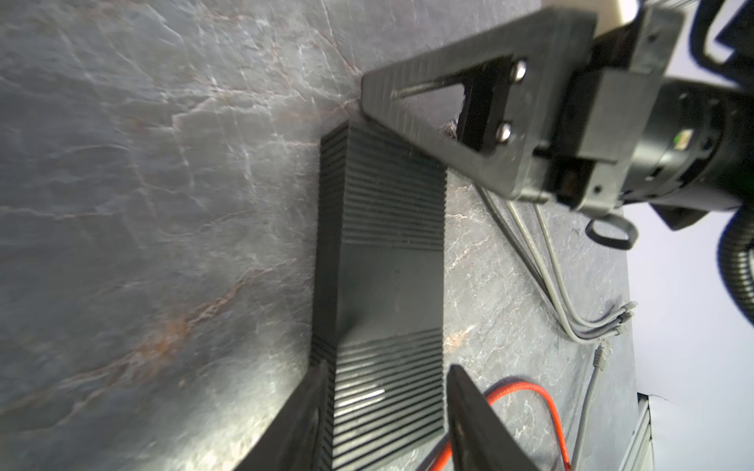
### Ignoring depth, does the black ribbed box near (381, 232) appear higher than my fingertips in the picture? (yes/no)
Yes.

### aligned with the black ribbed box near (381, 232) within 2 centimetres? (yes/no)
No

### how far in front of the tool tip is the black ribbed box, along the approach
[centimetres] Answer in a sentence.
Counting only the direction the gripper points, the black ribbed box is ahead of the jaw tips by 4.7 centimetres.

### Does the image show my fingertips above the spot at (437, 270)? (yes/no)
No.

